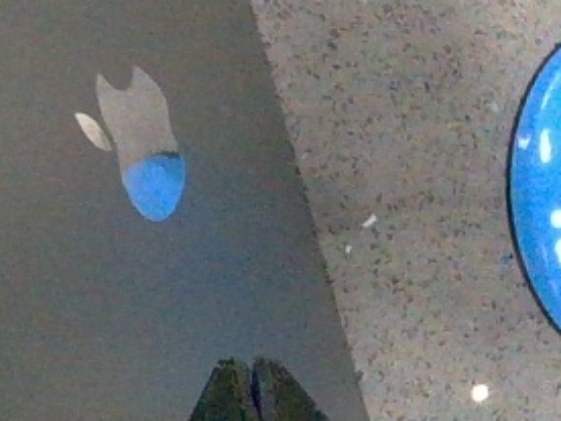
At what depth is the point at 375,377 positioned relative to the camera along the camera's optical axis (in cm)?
27.4

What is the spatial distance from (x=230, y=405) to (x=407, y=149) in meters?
0.208

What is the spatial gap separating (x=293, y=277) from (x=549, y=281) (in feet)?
0.328

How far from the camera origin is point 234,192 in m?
0.243

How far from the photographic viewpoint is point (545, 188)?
296 mm

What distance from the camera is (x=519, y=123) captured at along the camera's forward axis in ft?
1.002

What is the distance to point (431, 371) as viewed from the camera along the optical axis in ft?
0.933

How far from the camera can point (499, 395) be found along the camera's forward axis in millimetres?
297

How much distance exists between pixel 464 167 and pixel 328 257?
6.3 cm

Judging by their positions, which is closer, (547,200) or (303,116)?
(303,116)

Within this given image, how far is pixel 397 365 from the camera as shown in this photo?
278mm

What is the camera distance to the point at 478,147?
300 mm

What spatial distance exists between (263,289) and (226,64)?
69mm

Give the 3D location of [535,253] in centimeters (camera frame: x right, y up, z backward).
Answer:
(8.7, -1.5, -29.7)

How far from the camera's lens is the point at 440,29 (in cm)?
29.6

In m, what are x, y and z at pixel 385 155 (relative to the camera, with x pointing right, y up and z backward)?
(0.034, 0.019, -0.282)

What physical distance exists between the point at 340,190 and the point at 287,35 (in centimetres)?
5.4

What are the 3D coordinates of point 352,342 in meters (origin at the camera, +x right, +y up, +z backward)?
(0.023, -0.043, -0.271)

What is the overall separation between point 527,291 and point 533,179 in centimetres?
4.1
